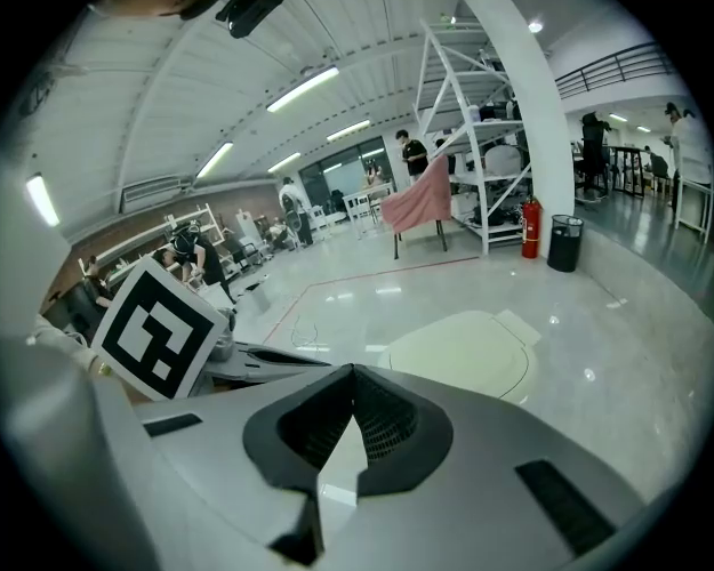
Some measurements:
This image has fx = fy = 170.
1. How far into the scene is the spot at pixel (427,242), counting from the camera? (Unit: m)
roughly 1.766 m
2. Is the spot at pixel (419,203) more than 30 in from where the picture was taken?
yes
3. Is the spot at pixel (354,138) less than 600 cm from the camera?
yes
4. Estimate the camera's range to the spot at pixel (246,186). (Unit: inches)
roughly 159.6 in
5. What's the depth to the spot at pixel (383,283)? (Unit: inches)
roughly 52.5 in
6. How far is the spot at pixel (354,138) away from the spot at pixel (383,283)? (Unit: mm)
roughly 4929 mm
